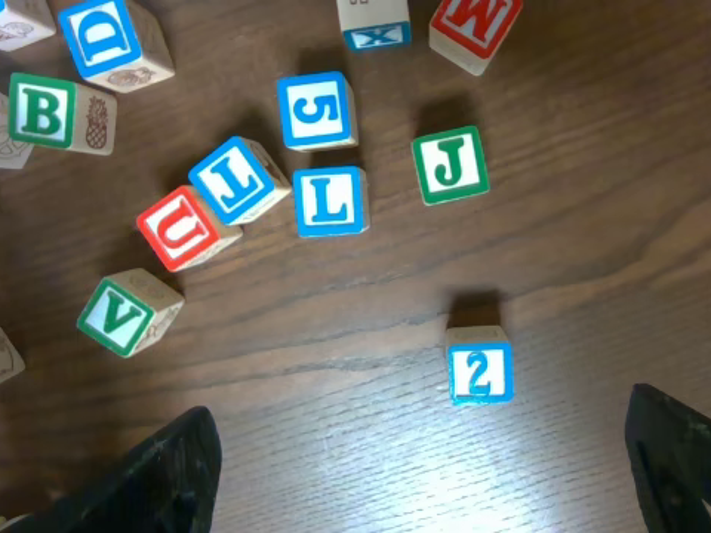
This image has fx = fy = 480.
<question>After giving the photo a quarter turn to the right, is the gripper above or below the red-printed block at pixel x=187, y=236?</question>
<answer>below</answer>
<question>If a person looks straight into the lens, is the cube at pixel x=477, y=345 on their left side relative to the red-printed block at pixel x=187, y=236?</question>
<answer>yes</answer>
